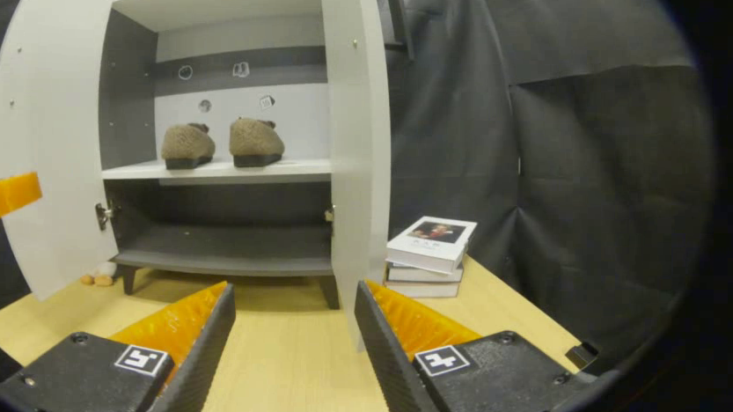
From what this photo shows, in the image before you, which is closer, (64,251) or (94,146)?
(64,251)

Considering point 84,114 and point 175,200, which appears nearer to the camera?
point 84,114

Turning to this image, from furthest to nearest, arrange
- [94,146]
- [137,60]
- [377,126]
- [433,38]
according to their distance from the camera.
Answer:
[433,38] > [137,60] > [94,146] > [377,126]

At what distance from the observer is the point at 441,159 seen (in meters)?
1.052

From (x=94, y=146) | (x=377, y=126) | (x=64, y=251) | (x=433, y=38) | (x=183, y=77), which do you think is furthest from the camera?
(x=433, y=38)

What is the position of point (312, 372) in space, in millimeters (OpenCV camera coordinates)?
(-58, 284, 348)

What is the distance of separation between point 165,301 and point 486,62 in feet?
4.546

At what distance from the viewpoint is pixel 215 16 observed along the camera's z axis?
0.485 metres

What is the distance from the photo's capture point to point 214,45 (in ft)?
1.818

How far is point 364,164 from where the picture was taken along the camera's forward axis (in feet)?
0.739

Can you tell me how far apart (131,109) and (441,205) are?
1.093 meters

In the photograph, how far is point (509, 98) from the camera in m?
1.000

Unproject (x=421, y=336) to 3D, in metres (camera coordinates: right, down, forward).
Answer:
(0.025, 0.060, 0.103)

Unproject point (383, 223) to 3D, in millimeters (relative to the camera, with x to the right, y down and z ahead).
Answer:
(13, 15, 220)

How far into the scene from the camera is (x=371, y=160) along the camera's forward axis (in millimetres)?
205

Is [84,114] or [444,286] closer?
[84,114]

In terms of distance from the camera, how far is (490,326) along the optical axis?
457mm

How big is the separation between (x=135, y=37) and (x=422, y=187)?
1.093m

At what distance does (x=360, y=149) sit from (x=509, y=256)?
4.044 feet

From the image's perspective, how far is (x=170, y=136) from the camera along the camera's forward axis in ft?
1.175

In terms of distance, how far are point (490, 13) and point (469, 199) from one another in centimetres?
93.3

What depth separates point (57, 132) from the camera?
22.7cm

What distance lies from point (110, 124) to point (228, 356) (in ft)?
1.865
